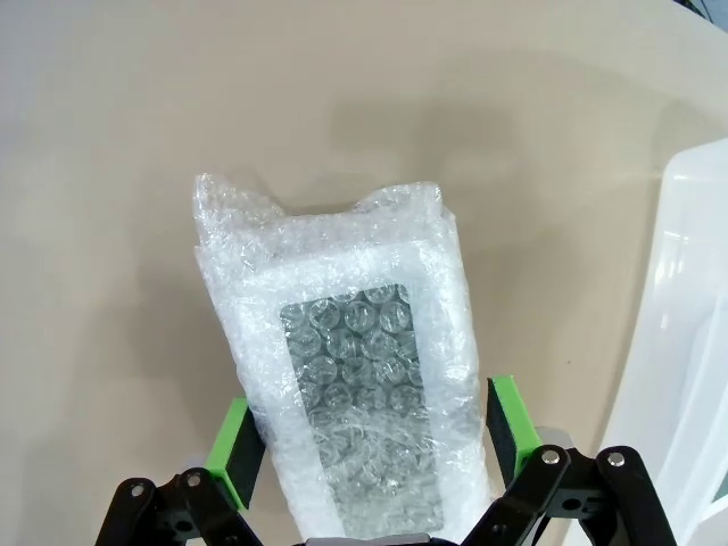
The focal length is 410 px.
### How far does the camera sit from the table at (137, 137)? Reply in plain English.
Depth: 16.0 centimeters.

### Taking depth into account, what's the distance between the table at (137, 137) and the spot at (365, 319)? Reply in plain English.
13.4 centimeters or so.

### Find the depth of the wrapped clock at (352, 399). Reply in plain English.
Looks like 13.0 centimeters.

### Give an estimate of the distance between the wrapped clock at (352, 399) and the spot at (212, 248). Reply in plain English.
6.6 centimeters

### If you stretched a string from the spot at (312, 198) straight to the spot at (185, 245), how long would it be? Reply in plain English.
approx 6.0 centimeters

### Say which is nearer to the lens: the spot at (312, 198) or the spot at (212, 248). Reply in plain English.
Closer: the spot at (212, 248)

